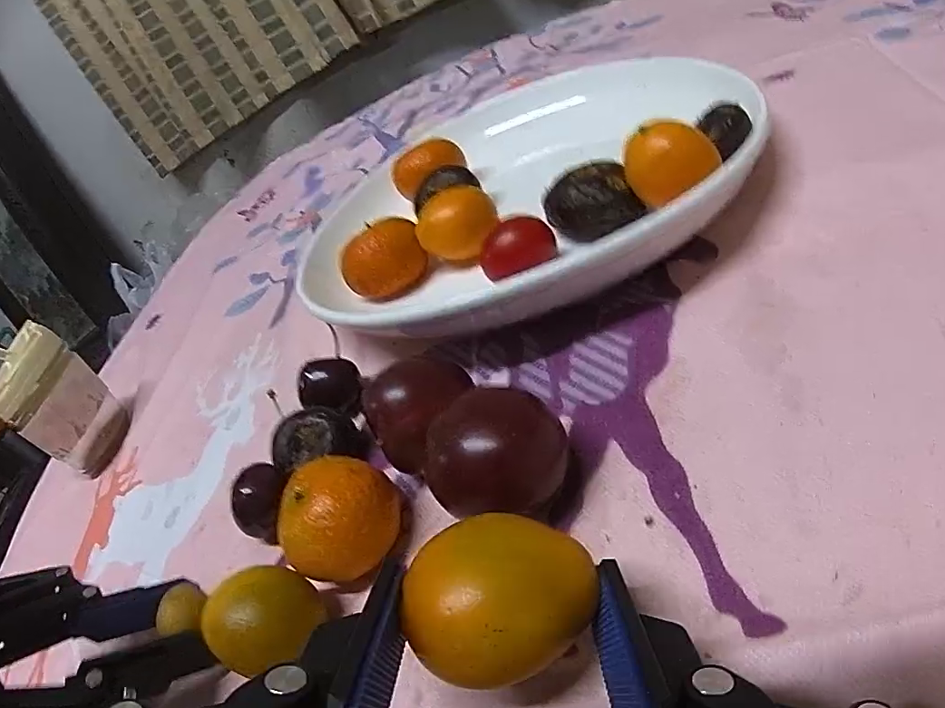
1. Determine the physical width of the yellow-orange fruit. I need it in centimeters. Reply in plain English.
The yellow-orange fruit: about 4.0 cm.
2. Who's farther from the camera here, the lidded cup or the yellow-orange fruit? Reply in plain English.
The lidded cup, it's more distant.
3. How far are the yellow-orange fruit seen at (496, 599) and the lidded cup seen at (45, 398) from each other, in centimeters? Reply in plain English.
Best guess: 40.0 cm.
